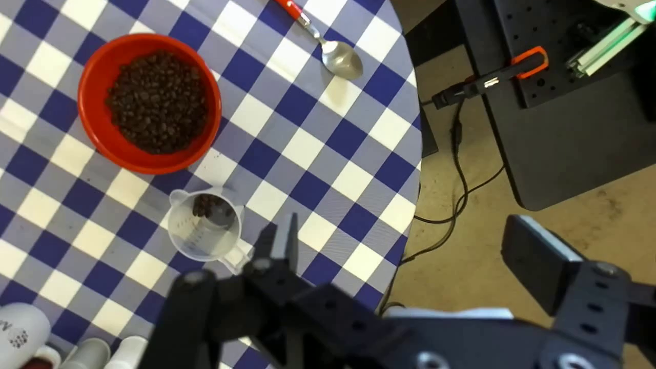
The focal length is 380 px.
What distance separates the jug at <197, 238> from the camera? approx. 49.7 centimeters
Depth reading at the red bowl at <95, 105>? approx. 44.5 centimeters
will need to grip the red bowl at <95, 105>, how wide is it approx. 15.8 centimeters
